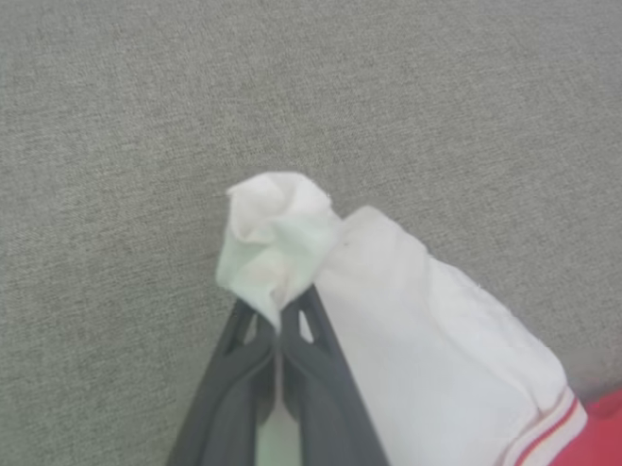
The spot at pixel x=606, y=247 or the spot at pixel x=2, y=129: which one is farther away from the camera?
the spot at pixel x=606, y=247
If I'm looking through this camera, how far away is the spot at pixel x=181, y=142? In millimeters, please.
approximately 200 millimeters
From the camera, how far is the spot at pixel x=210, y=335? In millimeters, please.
approximately 173 millimeters
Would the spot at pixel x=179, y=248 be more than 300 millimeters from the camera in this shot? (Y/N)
N
